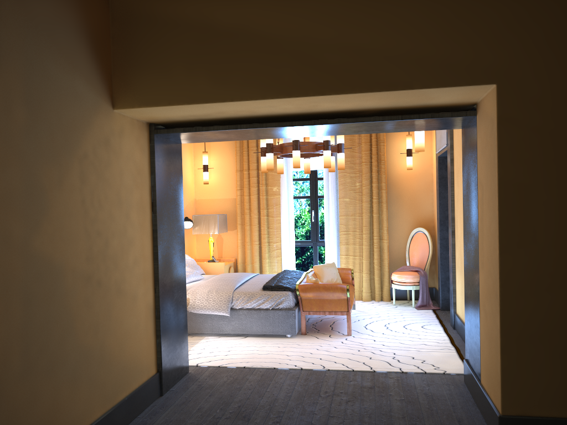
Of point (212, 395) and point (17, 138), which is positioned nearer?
point (17, 138)

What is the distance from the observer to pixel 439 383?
4083 millimetres

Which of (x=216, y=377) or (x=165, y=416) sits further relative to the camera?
(x=216, y=377)

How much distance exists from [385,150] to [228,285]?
10.9 ft

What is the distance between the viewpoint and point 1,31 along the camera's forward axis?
92.8 inches

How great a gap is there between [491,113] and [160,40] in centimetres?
221

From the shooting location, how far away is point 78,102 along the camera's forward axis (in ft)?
9.76

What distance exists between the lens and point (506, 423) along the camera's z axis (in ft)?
9.75

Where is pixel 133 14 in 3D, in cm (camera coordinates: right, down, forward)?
(-102, -141, 333)

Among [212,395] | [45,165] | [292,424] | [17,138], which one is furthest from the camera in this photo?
[212,395]

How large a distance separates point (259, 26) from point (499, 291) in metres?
2.25

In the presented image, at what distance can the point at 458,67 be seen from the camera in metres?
2.97

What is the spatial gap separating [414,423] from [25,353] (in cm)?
247

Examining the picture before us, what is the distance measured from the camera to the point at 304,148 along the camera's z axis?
5.78m

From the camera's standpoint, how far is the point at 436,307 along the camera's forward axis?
23.0ft

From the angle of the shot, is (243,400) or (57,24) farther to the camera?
(243,400)

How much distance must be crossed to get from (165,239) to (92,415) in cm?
149

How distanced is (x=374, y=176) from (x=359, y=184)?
0.85ft

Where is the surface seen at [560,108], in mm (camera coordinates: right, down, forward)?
(1624, -670, 2882)

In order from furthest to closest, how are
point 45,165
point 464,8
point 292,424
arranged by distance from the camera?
point 292,424 > point 464,8 > point 45,165

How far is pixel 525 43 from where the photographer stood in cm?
290

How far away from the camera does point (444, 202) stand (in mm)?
6841

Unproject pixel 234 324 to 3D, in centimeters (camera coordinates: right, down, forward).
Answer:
(-57, 118, 570)
